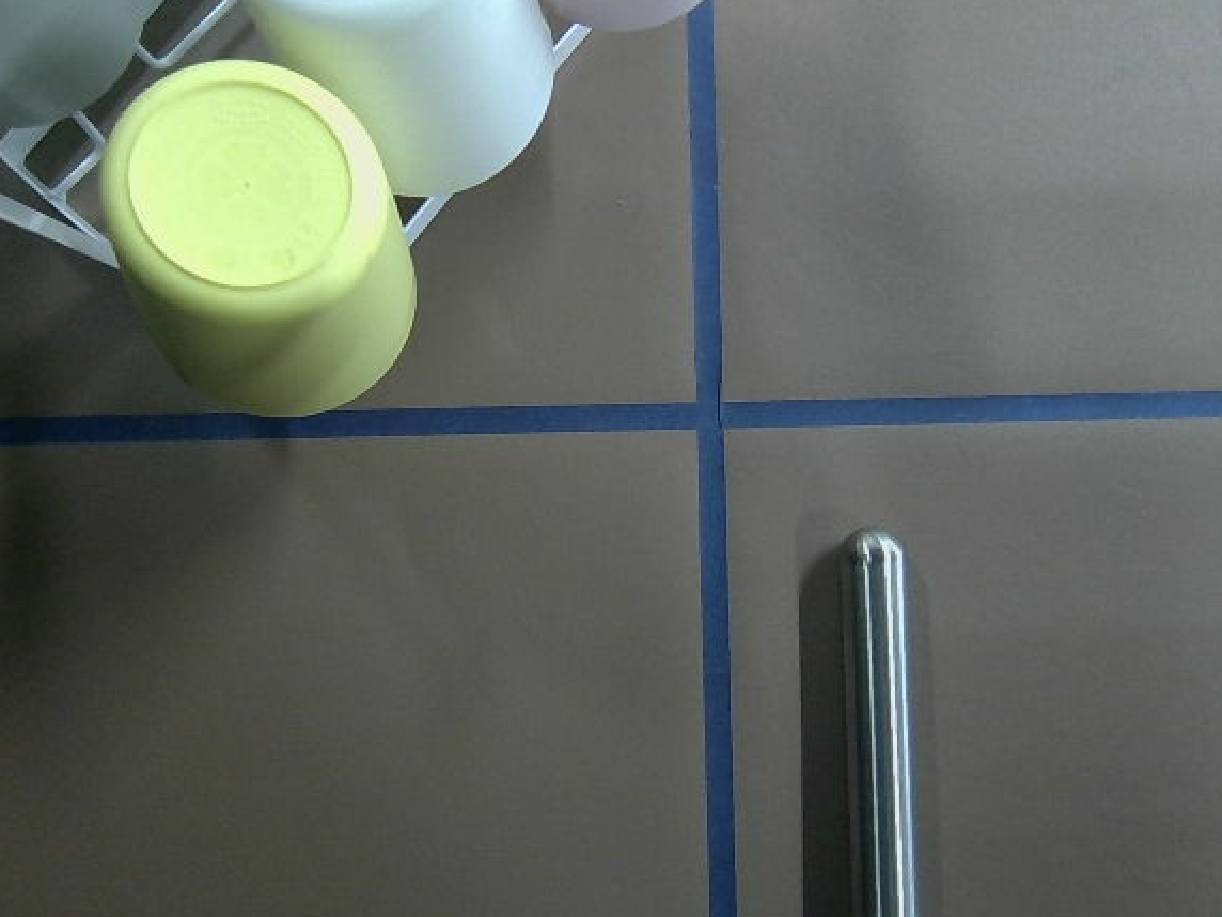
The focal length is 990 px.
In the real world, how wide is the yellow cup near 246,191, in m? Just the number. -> 0.058
